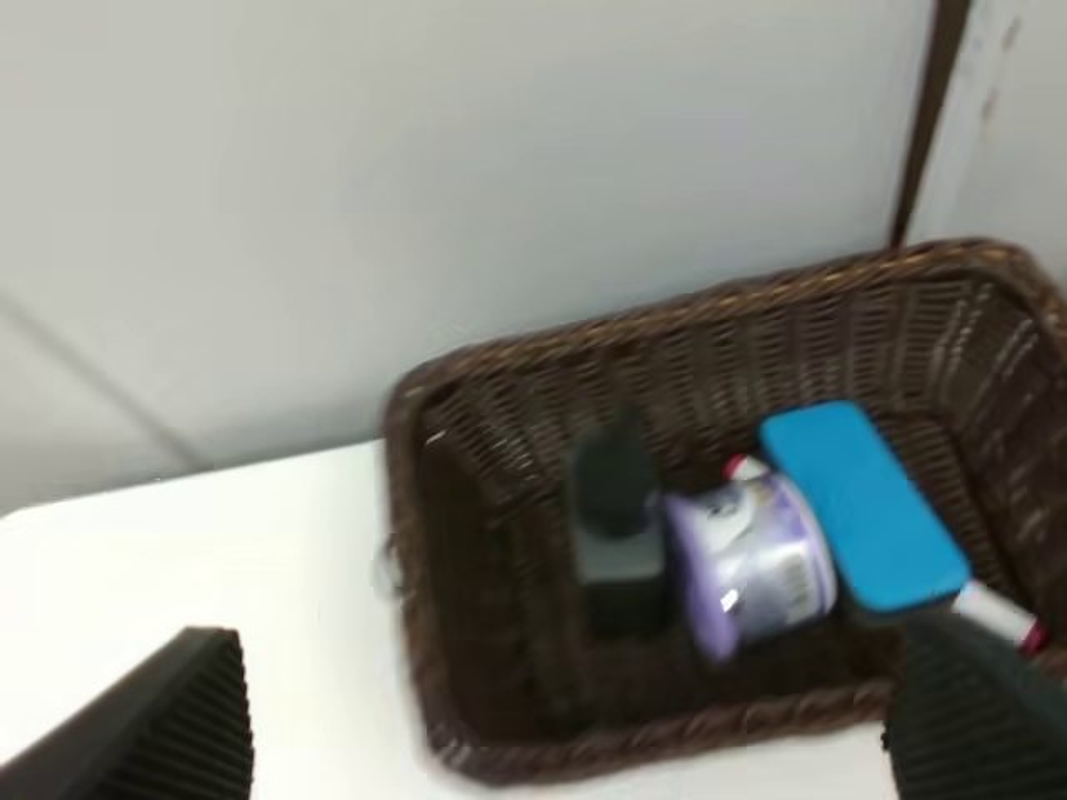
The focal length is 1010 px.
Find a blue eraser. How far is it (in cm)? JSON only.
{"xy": [897, 559], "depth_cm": 43.7}
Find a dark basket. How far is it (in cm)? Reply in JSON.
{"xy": [939, 334], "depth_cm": 49.1}
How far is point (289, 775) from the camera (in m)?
0.476
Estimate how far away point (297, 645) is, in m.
0.503
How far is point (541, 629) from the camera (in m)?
0.491
